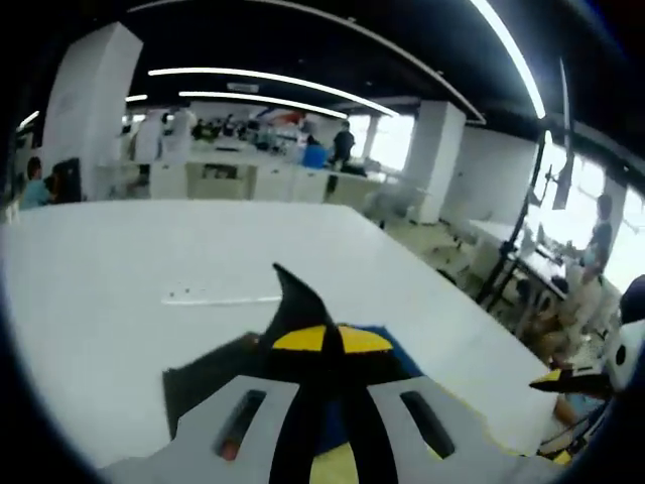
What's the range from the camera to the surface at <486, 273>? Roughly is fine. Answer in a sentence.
From where the picture was taken, the surface at <486, 273> is about 2.1 meters away.
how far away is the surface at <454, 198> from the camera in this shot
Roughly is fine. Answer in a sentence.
In this image, the depth of the surface at <454, 198> is roughly 4.4 meters.
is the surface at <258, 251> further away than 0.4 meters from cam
yes
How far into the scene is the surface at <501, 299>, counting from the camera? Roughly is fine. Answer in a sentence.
The camera is separated from the surface at <501, 299> by 2.0 meters.
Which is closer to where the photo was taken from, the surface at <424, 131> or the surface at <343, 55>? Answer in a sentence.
When the surface at <424, 131> and the surface at <343, 55> are compared by distance to the camera, the closer is the surface at <343, 55>.
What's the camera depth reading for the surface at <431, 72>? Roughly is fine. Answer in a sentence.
Relative to the camera, the surface at <431, 72> sits at a depth of 2.3 meters.
